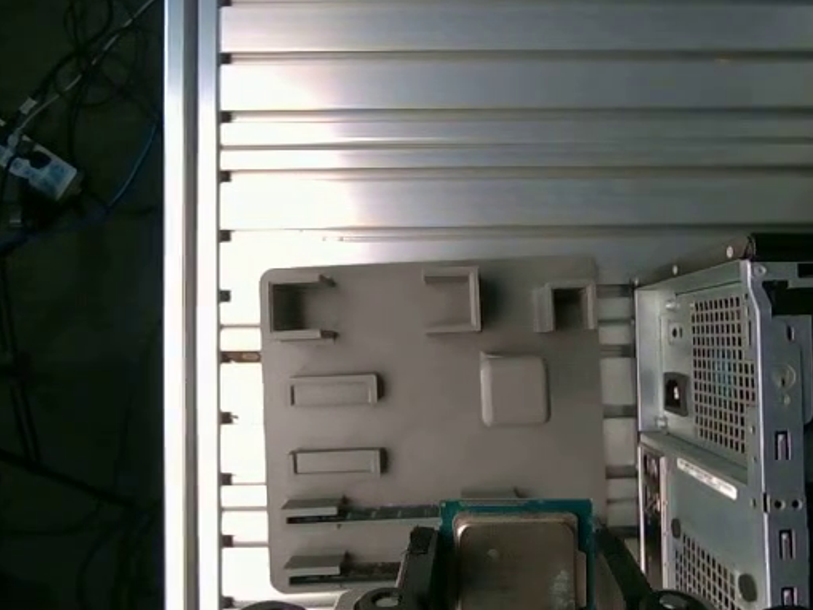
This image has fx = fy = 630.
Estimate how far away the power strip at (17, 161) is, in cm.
122.7
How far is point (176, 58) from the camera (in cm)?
41.8
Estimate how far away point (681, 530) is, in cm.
33.2
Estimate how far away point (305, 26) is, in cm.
42.3
